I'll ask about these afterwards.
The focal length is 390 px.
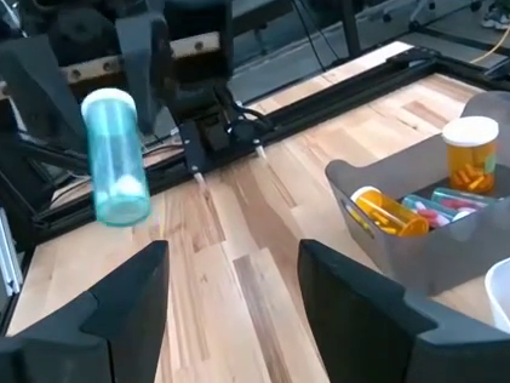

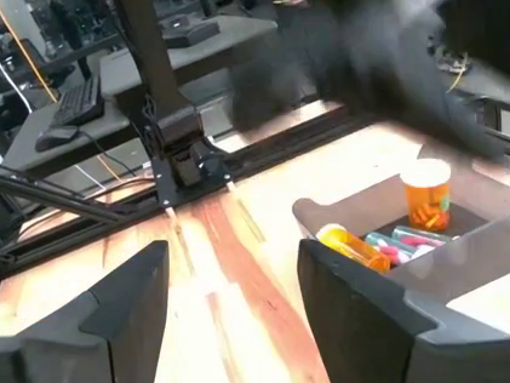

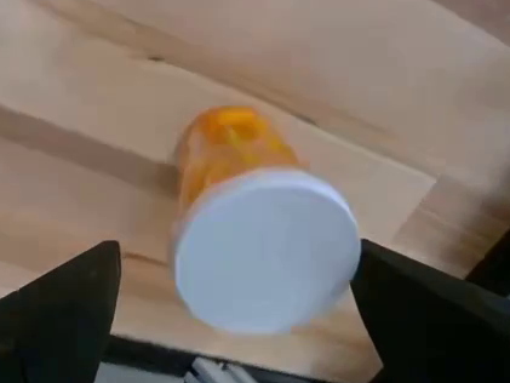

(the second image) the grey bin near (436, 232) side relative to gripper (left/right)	right
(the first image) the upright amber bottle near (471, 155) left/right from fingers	right by 25.0 centimetres
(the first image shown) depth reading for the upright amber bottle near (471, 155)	37.8 centimetres
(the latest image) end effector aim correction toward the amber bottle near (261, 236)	right by 0.2 centimetres and up by 1.5 centimetres
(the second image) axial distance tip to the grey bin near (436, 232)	28.3 centimetres
